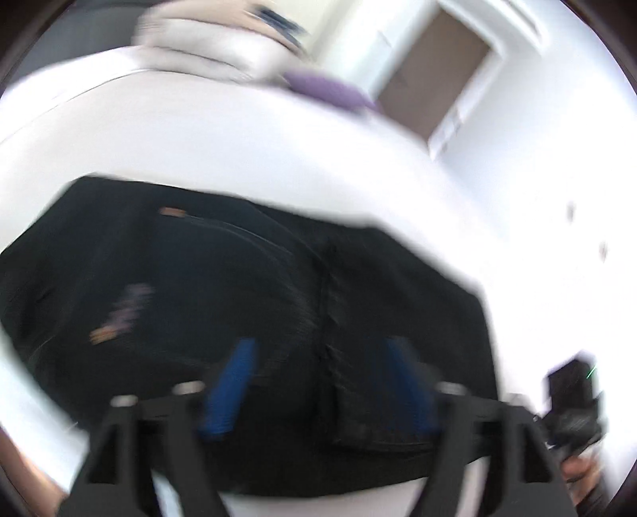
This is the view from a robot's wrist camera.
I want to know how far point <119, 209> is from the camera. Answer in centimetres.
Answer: 16.8 cm.
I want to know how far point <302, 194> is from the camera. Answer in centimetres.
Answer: 29.1 cm.
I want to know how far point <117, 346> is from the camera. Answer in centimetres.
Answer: 11.5 cm.
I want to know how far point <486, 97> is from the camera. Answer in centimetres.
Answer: 159.6 cm.
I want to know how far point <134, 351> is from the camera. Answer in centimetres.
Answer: 11.9 cm.
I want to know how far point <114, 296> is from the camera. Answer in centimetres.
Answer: 13.0 cm.
